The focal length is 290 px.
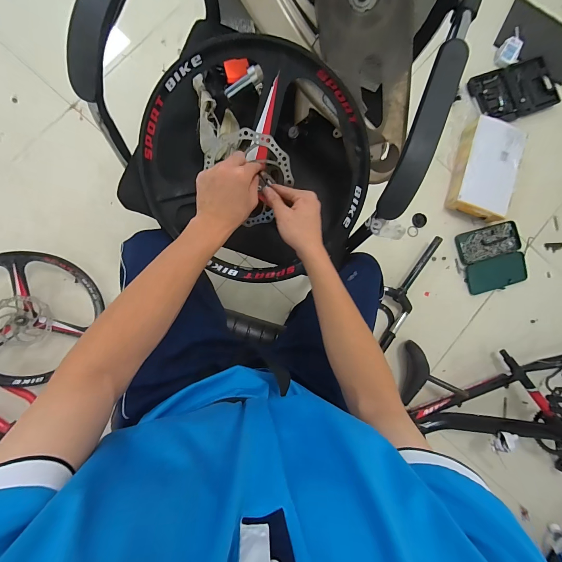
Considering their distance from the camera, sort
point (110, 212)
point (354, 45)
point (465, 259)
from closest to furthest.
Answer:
point (354, 45) → point (110, 212) → point (465, 259)

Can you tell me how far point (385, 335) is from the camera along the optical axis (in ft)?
3.528

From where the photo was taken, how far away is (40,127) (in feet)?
3.262

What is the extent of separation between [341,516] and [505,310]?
1.257m

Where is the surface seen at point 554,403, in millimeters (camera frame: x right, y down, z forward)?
(893, 397, 952)

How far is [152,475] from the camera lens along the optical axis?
0.225 m

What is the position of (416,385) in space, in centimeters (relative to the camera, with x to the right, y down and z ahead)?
(48.3, 37.2, 103.7)

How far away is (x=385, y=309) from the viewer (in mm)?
1091

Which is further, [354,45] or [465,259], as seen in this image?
[465,259]

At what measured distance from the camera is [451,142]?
3.830 feet

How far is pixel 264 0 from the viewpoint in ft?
1.500

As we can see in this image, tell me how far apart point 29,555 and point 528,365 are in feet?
4.554

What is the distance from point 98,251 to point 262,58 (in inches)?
33.35

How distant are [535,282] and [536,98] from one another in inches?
28.29

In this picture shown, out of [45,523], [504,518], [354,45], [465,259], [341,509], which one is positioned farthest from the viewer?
[465,259]

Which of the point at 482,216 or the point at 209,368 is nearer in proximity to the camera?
the point at 209,368

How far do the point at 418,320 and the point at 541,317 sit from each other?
1.651ft

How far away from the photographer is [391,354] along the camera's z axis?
1.152 meters

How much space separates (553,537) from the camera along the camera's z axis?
110.7 centimetres

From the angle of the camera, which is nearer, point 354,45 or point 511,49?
point 354,45

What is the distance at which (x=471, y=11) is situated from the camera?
17.57 inches

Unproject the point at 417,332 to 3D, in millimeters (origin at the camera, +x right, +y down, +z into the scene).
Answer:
(529, 197, 1129)

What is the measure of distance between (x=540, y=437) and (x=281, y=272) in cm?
124.6
